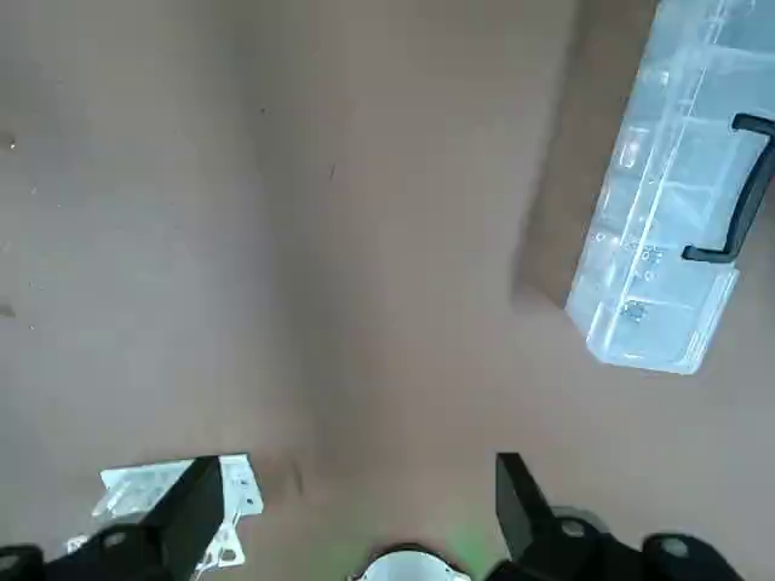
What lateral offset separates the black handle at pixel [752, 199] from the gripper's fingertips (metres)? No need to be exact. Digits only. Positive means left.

-0.33

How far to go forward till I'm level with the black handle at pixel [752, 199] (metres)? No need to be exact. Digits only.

0.27

